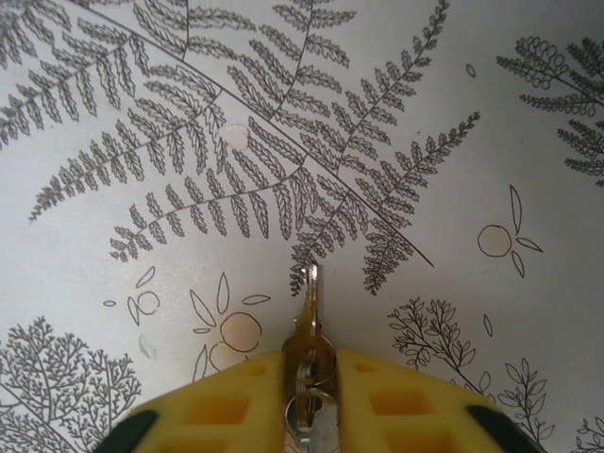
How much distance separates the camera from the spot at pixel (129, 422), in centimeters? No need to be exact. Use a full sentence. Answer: Relative to the camera, the spot at pixel (129, 422) sits at a depth of 6cm.
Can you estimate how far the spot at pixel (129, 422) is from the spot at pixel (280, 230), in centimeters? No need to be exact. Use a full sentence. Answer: The distance of the spot at pixel (280, 230) from the spot at pixel (129, 422) is about 5cm.
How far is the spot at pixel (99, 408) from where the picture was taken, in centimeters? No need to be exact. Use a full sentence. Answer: From the lens, the spot at pixel (99, 408) is about 10cm away.
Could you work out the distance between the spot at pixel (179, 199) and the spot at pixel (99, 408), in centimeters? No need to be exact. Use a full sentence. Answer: Going straight from the spot at pixel (179, 199) to the spot at pixel (99, 408) covers 6cm.
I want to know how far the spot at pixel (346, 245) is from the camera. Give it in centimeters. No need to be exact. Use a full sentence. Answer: The range from the camera to the spot at pixel (346, 245) is 9cm.
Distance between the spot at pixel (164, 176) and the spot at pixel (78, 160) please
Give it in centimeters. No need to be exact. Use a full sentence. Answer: The segment joining the spot at pixel (164, 176) and the spot at pixel (78, 160) has a length of 2cm.
